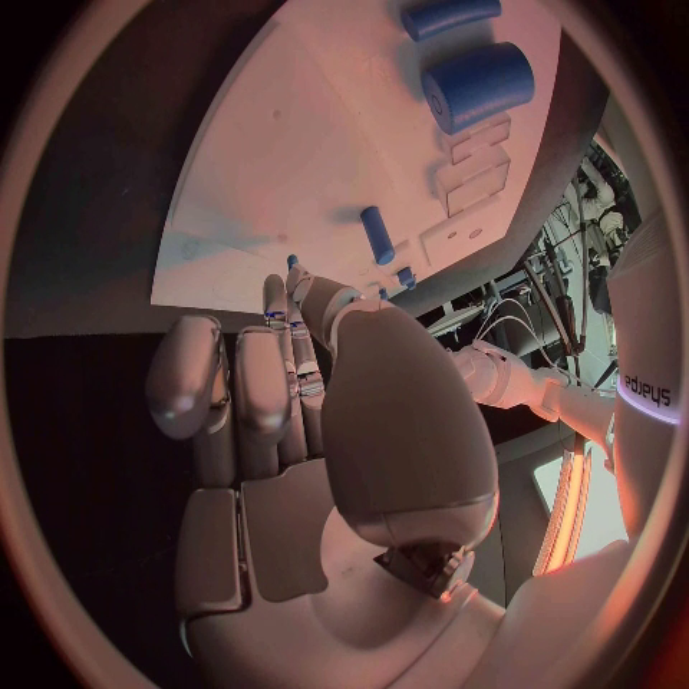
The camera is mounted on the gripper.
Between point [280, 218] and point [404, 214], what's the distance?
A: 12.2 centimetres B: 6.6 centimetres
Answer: A: 12.2 centimetres
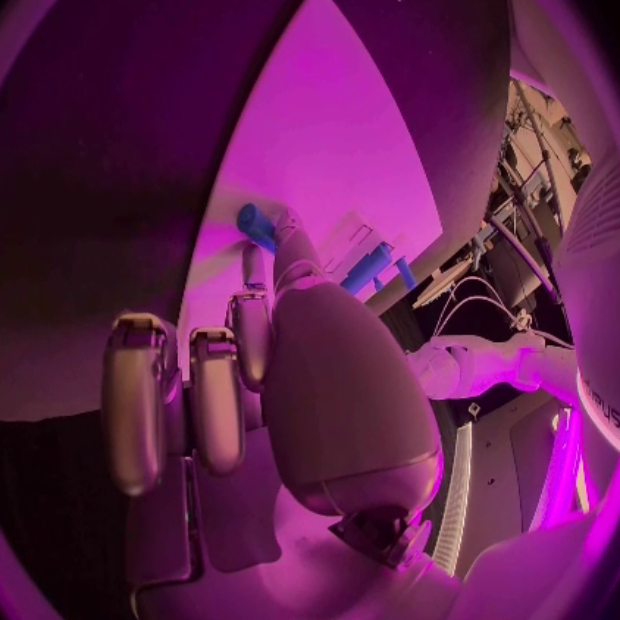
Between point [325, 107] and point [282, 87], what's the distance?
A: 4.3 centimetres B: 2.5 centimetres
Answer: B: 2.5 centimetres
